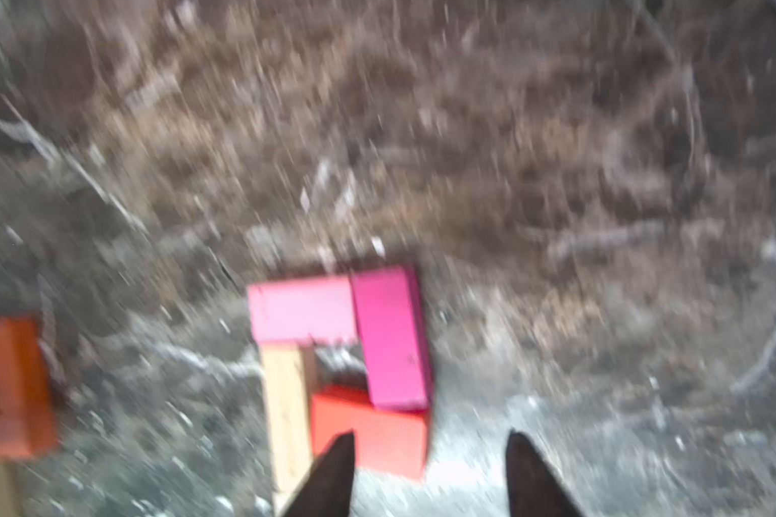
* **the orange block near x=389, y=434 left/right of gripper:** left
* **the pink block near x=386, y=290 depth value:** 16.2 cm
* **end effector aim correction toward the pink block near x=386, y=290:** left: 2.0 cm and up: 0.2 cm
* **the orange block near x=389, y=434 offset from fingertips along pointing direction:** 4.8 cm
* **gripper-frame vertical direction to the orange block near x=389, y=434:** down
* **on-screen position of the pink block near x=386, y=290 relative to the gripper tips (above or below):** above
